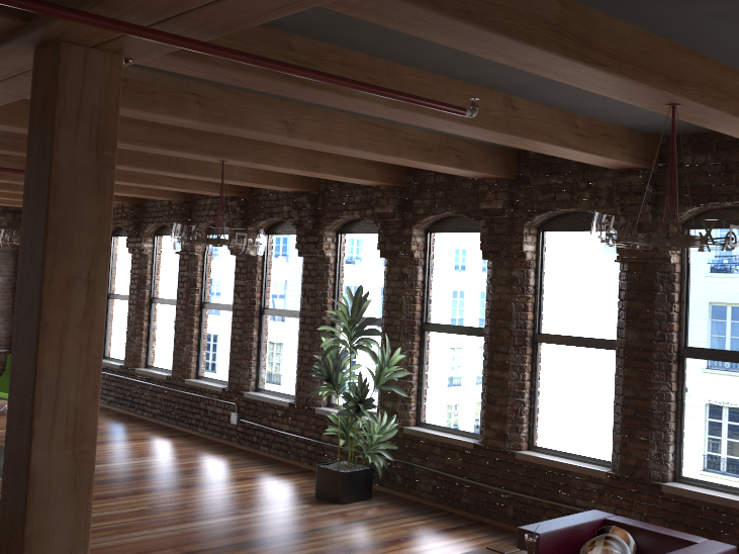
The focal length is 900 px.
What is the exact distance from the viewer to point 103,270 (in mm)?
4022

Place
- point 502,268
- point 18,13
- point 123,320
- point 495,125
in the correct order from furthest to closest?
1. point 123,320
2. point 502,268
3. point 495,125
4. point 18,13

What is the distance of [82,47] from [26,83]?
107 centimetres

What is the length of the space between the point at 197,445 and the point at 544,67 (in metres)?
8.53

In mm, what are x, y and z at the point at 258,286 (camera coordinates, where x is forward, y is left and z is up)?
(11406, 1396, -117)

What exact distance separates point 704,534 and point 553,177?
10.2 feet

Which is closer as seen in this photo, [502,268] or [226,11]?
[226,11]

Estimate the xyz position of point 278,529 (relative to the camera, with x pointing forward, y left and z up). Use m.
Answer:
(7.74, 0.76, -2.13)

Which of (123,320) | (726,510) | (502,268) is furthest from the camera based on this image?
(123,320)

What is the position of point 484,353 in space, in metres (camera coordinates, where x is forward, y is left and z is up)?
(8.38, -1.08, -0.71)

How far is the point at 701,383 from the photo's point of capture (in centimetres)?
683

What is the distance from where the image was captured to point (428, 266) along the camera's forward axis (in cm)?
919

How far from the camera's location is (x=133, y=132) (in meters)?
7.23

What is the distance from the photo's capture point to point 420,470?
8894 mm

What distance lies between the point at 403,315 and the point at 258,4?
622 cm

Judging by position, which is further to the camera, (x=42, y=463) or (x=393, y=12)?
(x=42, y=463)

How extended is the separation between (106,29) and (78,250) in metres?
1.02

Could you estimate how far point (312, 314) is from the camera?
10.3m

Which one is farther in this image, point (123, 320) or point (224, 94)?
point (123, 320)

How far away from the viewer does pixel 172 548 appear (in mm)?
7098

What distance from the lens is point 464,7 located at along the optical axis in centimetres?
336

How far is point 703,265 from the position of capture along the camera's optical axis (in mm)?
6876

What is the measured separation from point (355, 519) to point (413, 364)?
1.72 metres
